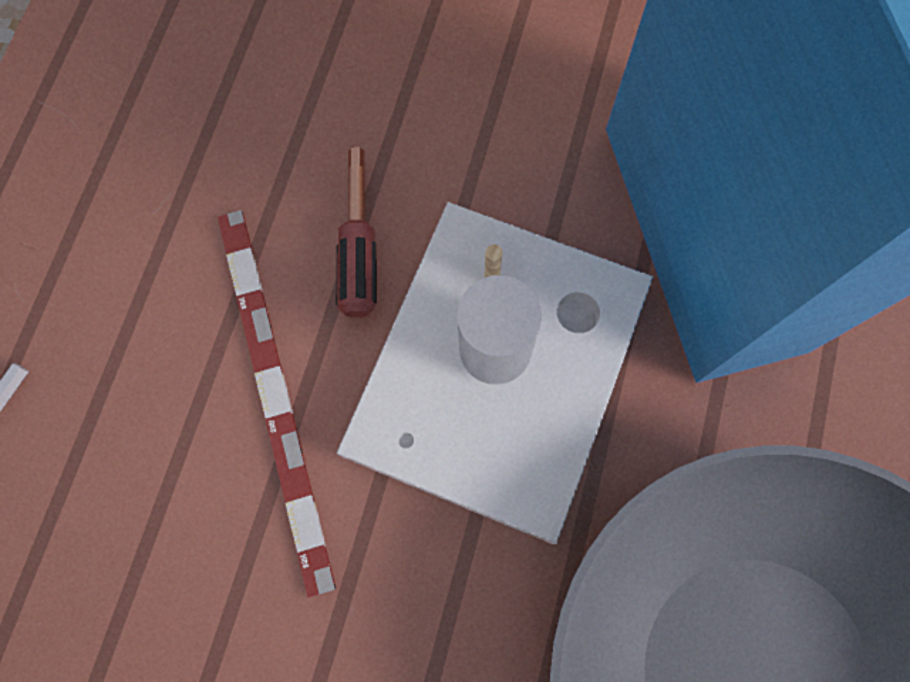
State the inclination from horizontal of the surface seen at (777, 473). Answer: About 56 deg
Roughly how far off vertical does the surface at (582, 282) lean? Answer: About 90 deg
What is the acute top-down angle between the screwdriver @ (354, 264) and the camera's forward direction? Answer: About 3 deg
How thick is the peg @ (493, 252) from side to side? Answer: About 7 mm
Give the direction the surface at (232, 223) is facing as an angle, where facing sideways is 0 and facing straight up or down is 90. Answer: About 90 deg
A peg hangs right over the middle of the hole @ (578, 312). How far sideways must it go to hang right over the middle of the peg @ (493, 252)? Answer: About 40 mm
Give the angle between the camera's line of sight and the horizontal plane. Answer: About 75 deg
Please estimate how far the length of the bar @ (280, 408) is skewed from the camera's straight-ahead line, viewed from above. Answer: About 12 deg
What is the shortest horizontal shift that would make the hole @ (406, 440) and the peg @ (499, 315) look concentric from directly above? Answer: About 53 mm
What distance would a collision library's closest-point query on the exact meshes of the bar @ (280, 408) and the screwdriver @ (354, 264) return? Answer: About 32 mm
